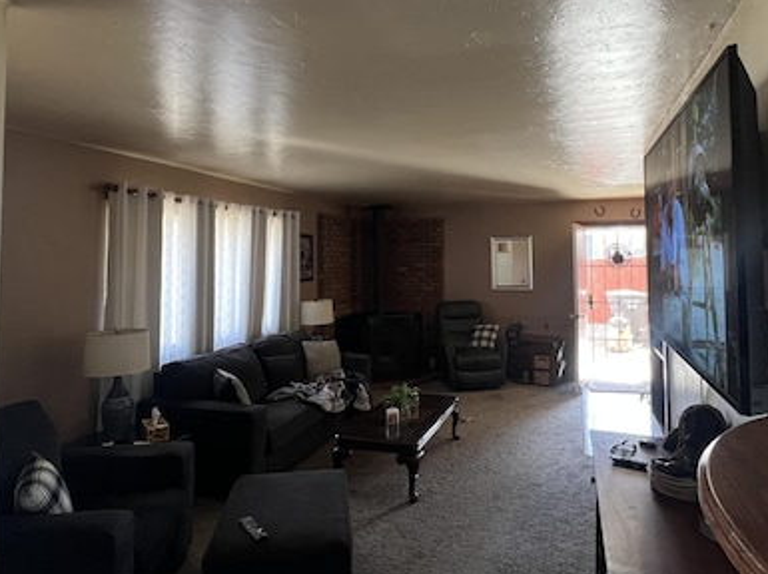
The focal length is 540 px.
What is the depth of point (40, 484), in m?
2.120
